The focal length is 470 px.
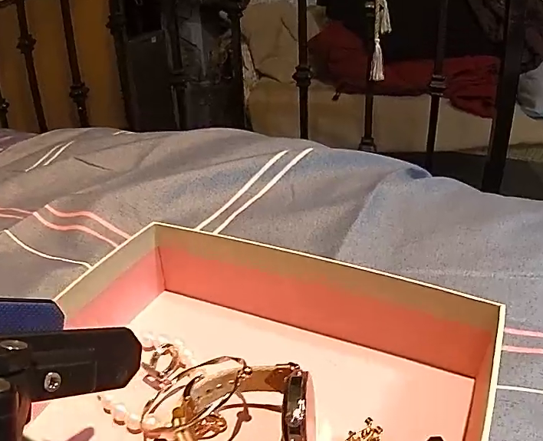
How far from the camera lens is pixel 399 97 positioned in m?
1.222

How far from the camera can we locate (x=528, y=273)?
28.9 centimetres

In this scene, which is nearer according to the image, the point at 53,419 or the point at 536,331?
the point at 53,419

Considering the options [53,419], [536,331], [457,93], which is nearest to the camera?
[53,419]

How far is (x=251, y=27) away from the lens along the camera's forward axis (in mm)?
1462

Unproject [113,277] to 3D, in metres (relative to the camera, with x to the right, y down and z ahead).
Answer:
(-0.087, 0.028, 0.247)

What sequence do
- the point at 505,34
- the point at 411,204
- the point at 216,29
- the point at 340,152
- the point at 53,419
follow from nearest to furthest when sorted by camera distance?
the point at 53,419, the point at 411,204, the point at 340,152, the point at 505,34, the point at 216,29

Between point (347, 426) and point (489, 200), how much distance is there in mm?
275

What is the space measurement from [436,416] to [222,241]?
5.66 inches

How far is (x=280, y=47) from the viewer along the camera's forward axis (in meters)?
1.454

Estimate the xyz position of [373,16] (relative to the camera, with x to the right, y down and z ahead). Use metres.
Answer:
(0.157, -0.338, 0.706)

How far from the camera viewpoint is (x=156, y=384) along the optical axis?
0.732ft

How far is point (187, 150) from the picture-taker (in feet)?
1.530

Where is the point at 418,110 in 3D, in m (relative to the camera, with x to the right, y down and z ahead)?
(0.386, -0.308, 1.213)

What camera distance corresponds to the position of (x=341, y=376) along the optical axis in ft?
0.741

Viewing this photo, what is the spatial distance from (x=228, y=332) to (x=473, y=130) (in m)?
1.126

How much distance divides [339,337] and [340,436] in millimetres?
64

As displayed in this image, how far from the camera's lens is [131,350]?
13.3 centimetres

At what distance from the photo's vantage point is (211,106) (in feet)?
6.766

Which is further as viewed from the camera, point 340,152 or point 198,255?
point 340,152

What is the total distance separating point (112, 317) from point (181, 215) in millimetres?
131

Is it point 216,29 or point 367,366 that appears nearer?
point 367,366

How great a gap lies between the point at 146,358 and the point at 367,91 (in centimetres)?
65.7
